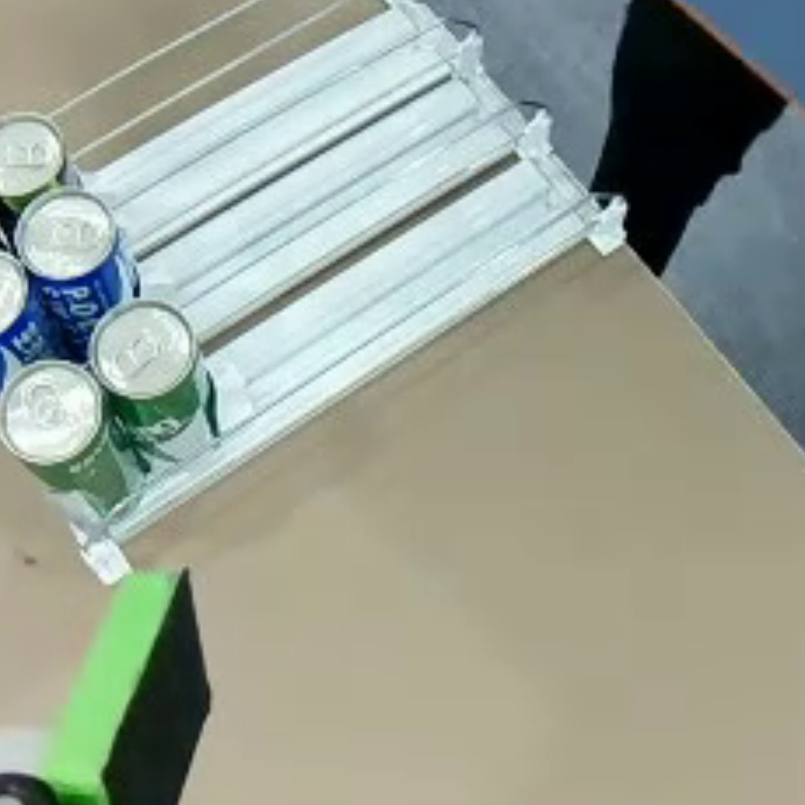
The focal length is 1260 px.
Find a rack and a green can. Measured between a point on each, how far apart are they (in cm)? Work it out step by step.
Rack: pixel (334, 190), depth ≈ 78.2 cm
Green can: pixel (148, 365), depth ≈ 58.1 cm
Difference across the image ≈ 11.2 cm
Depth difference = 78.2 − 58.1 = 20.1 cm
Distance = √(difference across the image² + depth difference²) = √(11.2² + 20.1²) = 23.0 cm
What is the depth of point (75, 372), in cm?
57.1
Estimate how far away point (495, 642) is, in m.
0.676
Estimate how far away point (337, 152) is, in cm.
79.4
